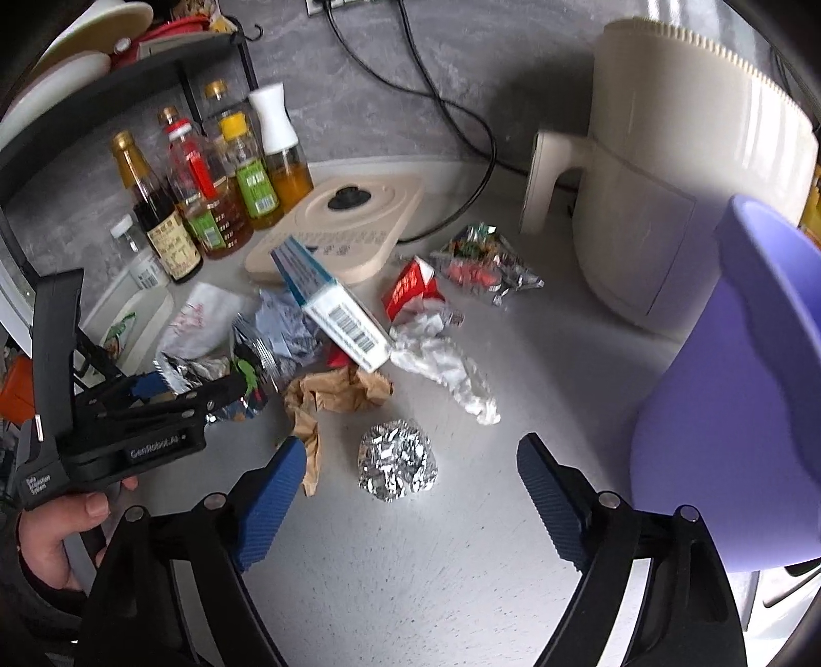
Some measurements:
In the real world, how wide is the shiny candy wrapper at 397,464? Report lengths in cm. ~4.2cm
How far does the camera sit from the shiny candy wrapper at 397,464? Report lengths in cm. ~16.1cm
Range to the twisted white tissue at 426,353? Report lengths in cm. ~18.8cm
